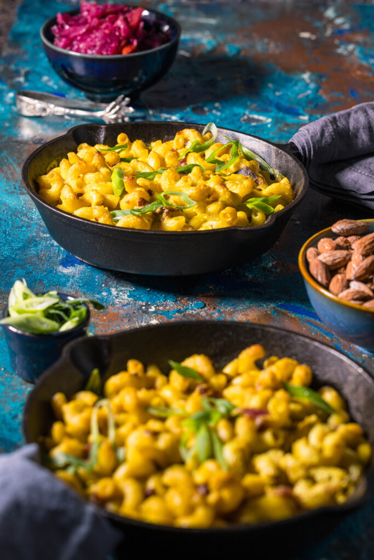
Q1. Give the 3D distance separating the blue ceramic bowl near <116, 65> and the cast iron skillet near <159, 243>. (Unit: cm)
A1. 30.1 cm

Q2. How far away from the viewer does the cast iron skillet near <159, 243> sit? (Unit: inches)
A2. 23.7 in

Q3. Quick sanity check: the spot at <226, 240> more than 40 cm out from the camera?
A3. Yep

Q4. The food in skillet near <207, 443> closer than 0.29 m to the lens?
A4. Nope

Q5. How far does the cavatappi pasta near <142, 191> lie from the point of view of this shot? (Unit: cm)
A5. 64.0 cm

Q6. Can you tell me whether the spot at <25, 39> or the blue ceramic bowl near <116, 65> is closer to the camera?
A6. The blue ceramic bowl near <116, 65>

